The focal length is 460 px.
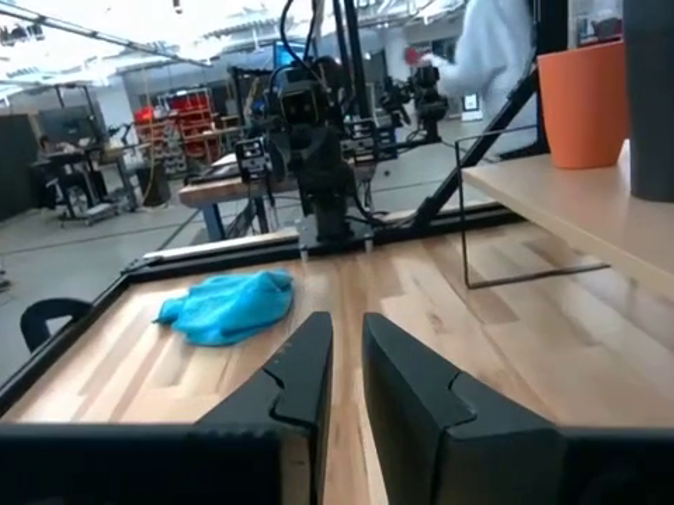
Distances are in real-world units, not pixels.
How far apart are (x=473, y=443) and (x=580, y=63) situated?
420 mm

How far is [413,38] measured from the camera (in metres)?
4.430

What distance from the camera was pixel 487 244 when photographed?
0.696 m

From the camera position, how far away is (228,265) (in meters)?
0.777

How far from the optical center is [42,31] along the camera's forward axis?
446.1cm

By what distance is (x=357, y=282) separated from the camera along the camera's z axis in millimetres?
632

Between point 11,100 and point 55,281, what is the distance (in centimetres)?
252.5

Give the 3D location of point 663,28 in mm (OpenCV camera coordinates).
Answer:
(190, -131, 275)

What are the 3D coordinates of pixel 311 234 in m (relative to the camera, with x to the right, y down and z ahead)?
(-0.046, -0.030, 0.780)

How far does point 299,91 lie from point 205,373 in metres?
0.377

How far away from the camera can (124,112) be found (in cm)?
501.8

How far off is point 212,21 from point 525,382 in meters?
5.163

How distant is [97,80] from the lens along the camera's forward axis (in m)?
4.756

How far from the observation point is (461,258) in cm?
65.9

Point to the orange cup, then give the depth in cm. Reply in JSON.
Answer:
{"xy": [583, 104], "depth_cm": 40.3}

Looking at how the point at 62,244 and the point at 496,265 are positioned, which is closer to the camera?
the point at 496,265

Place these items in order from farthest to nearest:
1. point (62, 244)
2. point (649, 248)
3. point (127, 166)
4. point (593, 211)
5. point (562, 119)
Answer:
point (127, 166), point (62, 244), point (562, 119), point (593, 211), point (649, 248)

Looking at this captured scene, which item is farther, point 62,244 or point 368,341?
point 62,244
